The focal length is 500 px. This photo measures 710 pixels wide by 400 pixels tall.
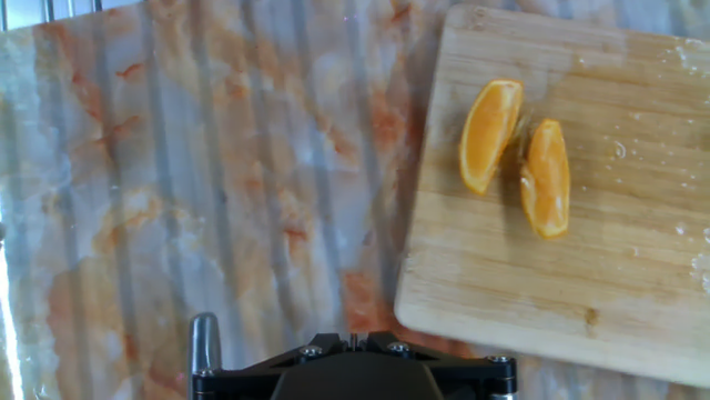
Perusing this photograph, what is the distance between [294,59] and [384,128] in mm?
90

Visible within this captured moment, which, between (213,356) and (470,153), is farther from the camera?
(213,356)

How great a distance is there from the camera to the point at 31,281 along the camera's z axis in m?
0.395

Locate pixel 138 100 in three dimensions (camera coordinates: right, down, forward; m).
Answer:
(-0.176, -0.085, 0.399)

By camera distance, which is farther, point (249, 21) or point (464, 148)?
point (249, 21)

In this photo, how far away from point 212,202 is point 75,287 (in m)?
0.125

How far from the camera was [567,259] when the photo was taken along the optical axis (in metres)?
0.358

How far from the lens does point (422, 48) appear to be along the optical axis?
0.390 meters

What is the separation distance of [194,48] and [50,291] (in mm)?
222

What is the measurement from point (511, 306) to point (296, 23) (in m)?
0.270

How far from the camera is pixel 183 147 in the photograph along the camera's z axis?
39.5 cm

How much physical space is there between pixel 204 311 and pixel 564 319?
0.871 feet

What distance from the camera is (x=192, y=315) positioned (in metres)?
0.387

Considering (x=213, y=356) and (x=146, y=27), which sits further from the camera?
(x=146, y=27)

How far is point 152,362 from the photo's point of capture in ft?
1.268

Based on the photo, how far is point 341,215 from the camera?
0.386 metres

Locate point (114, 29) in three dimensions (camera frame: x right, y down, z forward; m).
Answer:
(-0.196, -0.143, 0.404)

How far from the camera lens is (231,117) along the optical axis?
395 mm

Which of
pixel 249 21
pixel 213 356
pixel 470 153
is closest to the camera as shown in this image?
pixel 470 153

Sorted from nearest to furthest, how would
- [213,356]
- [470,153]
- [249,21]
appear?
[470,153] → [213,356] → [249,21]

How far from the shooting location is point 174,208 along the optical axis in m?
0.393

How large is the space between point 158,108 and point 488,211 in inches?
10.56

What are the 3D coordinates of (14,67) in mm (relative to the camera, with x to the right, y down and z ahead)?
(-280, -114, 406)
